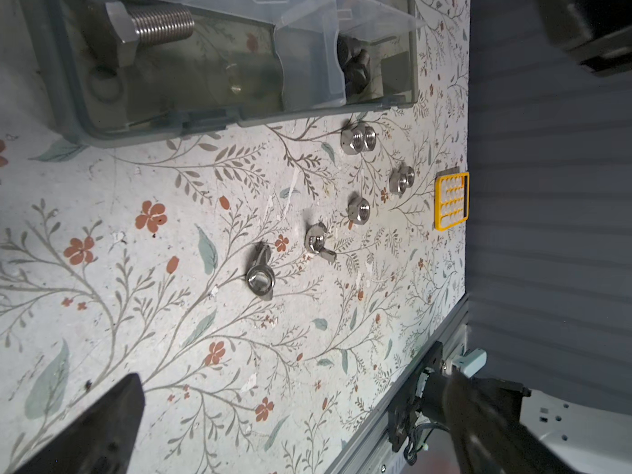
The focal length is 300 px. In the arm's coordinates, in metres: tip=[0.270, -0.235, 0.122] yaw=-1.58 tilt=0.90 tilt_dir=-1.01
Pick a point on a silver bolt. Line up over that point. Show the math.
Silver bolt: pixel (119, 29)
Going straight down, the gripper lands at: (145, 311)
Gap right in the picture ≈ -0.021 m
Gap up in the picture ≈ 0.124 m
Picture right, in the arm's axes = (cos(yaw), sin(yaw)) = (cos(-1.58), sin(-1.58)) = (-0.009, -1.000)
Picture up, in the arm's axes = (-sin(yaw), cos(yaw)) = (1.000, -0.009)
Move = gap right · picture right + gap up · picture up = -0.021 · (-0.009, -1.000) + 0.124 · (1.000, -0.009) = (0.124, 0.020) m
New position = tip + move = (0.270, -0.235) + (0.124, 0.020) = (0.394, -0.215) m
Length of the move = √(0.124² + 0.020²) = 0.126 m
Already lined up (within 0.02 m)? 0.126 ≥ 0.02, so no
